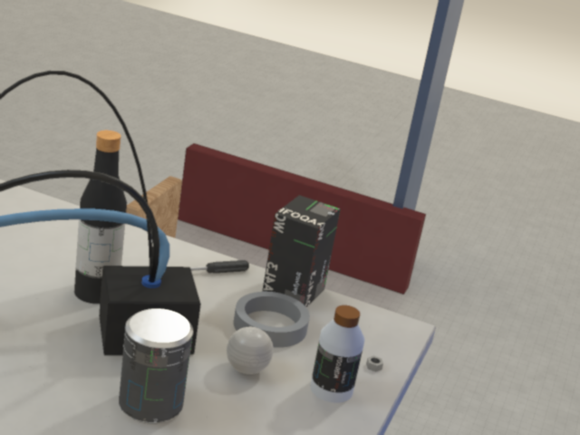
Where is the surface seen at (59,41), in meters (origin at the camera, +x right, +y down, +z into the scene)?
(-1.252, -0.957, 5.299)

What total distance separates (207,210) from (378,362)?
2.340m

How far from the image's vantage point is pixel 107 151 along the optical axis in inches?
47.86

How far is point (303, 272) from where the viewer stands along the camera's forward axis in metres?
1.333

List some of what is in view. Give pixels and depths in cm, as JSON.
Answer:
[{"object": "can", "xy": [155, 365], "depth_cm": 105.6}]

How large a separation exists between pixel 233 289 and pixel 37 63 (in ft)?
12.577

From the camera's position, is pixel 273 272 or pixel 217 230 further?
pixel 217 230

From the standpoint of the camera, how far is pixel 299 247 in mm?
1322

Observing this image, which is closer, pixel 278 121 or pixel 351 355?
pixel 351 355

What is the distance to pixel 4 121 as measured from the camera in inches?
165.30

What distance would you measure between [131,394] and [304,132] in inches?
142.22

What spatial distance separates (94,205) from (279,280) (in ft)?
0.922

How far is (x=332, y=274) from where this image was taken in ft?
11.289

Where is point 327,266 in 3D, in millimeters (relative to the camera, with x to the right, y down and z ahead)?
(54, 71, 1400)

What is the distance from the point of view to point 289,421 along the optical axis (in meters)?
1.137

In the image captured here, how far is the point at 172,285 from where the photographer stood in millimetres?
1216

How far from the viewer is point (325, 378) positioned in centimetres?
117.1

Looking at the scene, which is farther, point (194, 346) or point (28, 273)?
point (28, 273)
